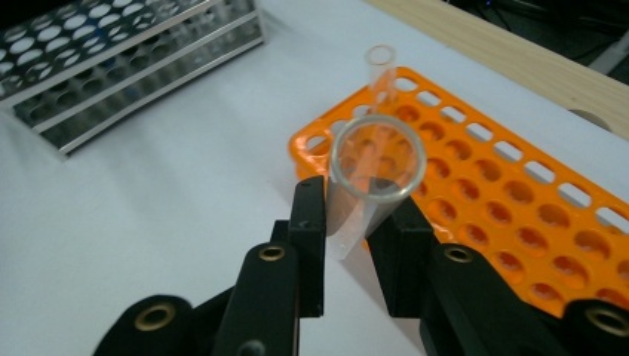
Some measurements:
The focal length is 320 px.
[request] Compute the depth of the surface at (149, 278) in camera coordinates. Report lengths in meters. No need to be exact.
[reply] 0.24
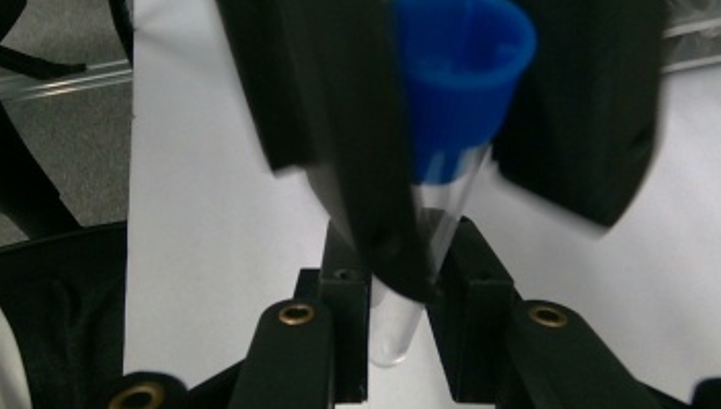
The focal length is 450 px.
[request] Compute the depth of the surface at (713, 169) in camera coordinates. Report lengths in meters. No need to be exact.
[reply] 0.23
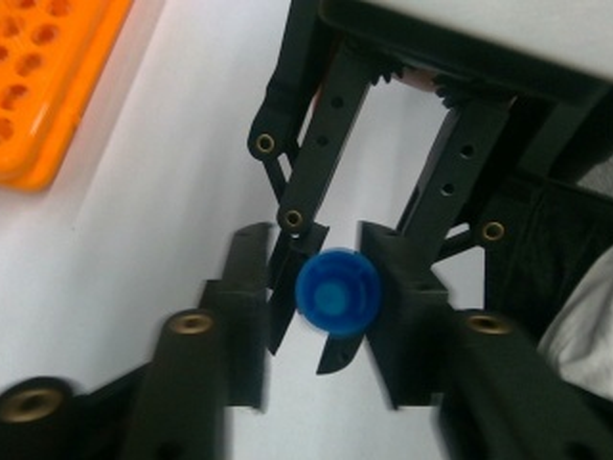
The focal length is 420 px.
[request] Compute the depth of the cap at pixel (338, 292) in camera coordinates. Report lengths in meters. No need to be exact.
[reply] 0.09
